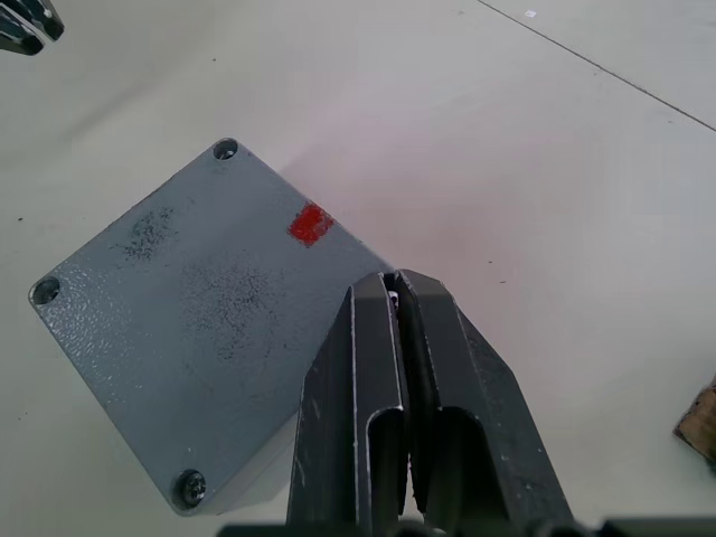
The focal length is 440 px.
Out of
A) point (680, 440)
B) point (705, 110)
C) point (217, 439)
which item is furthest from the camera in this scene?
point (705, 110)

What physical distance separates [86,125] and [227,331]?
193mm

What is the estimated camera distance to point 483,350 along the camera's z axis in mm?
69

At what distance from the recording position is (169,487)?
0.090 m

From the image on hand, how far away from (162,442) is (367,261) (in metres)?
0.062

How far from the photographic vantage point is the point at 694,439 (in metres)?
0.130

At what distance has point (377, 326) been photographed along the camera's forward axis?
72 millimetres

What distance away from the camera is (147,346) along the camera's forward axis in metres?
0.105

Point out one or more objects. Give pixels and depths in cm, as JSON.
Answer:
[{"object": "lid", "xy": [191, 302], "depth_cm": 10.9}]

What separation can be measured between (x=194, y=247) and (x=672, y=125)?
0.662 ft

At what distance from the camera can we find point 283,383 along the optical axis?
0.320 feet

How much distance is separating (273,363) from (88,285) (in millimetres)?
56

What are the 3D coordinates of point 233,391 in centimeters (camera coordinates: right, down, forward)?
(-2.8, 2.8, 9.8)

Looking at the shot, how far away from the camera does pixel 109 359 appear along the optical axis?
104 millimetres

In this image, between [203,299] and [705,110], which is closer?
[203,299]

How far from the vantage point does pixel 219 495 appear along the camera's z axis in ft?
0.298

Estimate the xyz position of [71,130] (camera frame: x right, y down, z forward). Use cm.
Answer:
(-15.4, -7.2, 23.2)

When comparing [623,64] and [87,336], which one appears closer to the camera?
[87,336]
